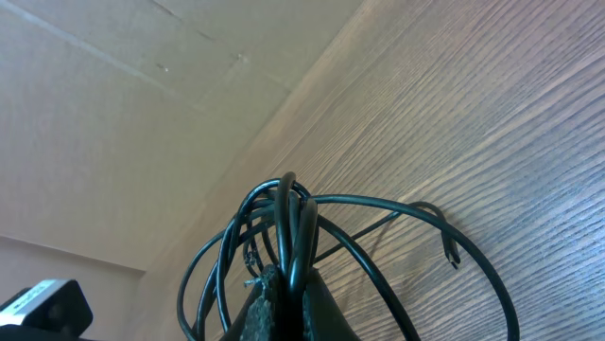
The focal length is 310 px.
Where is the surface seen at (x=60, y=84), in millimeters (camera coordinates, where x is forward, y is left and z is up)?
(567, 448, 157)

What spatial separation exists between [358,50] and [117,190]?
0.660 meters

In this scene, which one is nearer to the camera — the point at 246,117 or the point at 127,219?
the point at 246,117

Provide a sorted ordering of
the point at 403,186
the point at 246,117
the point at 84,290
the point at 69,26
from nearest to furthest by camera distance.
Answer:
the point at 403,186 < the point at 69,26 < the point at 246,117 < the point at 84,290

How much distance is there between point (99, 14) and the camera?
49.9 cm

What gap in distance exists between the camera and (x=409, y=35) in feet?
1.269

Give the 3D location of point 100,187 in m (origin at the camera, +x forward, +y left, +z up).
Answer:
(0.745, 0.487, -0.044)

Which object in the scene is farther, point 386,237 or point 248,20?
point 248,20

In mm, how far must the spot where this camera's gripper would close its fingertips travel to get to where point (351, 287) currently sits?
236

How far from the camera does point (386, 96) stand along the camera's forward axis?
0.379 meters

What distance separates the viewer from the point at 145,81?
583mm

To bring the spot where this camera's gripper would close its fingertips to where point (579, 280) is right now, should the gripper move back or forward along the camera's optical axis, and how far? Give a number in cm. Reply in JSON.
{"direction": "forward", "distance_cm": 8.3}

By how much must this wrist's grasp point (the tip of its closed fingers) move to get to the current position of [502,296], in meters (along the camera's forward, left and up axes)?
(0.106, -0.134, -0.049)

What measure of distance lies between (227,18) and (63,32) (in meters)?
0.273

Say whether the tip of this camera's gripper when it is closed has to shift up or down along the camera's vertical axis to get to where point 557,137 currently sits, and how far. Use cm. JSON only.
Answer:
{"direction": "up", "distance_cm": 5.7}

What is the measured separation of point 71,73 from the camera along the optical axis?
556mm

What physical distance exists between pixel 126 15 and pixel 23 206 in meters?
0.596

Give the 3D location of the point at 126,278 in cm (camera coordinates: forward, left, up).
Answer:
(99.9, 57.0, -36.1)

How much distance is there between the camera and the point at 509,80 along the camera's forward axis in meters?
0.258

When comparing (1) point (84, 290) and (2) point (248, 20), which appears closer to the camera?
(2) point (248, 20)

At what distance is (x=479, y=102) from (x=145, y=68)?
0.551 meters

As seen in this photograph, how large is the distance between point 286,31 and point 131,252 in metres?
0.806

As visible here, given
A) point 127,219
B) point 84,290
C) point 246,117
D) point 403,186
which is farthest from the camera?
point 84,290

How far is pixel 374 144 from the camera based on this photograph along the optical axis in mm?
362

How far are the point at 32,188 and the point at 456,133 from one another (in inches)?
35.59

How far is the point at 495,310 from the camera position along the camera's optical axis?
0.670ft

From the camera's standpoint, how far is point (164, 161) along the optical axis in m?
0.714
